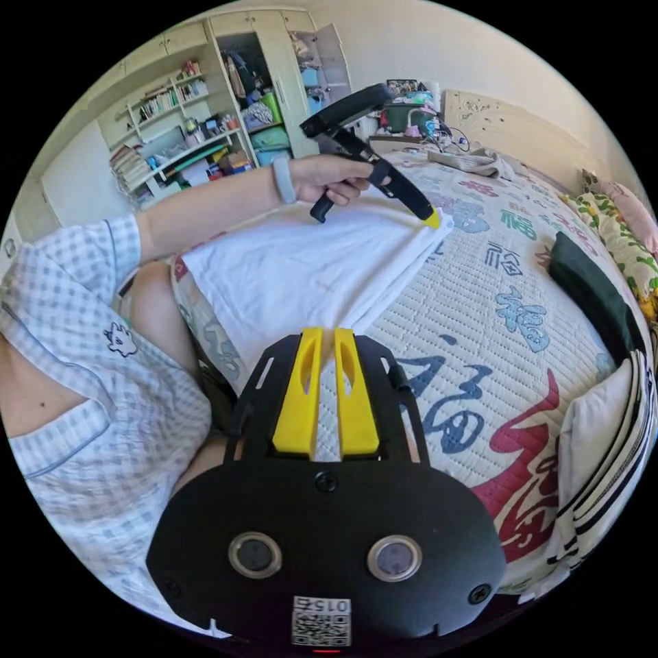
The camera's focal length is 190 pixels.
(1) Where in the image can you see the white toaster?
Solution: I don't see any white toaster in this image.
